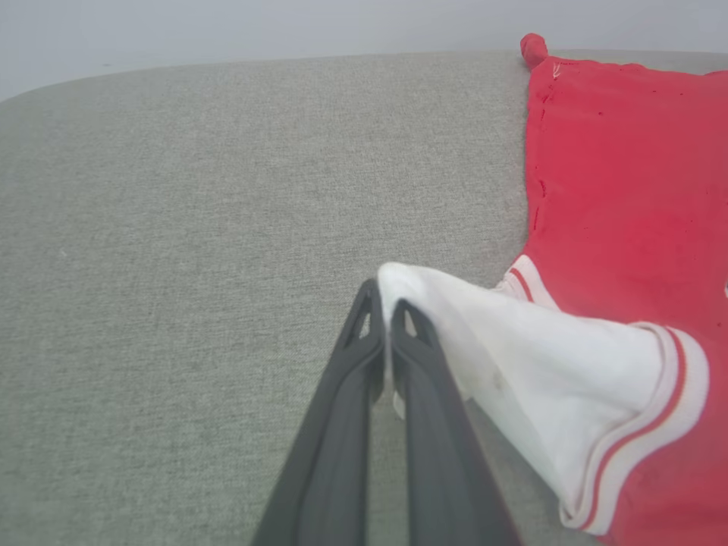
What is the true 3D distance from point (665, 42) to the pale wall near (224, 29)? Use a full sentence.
distance from point (665, 42) to the pale wall near (224, 29) is roughly 66 cm
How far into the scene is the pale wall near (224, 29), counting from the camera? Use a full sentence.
From the lens, the pale wall near (224, 29) is about 51 cm away.
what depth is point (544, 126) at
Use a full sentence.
In camera coordinates, point (544, 126) has a depth of 25 cm.
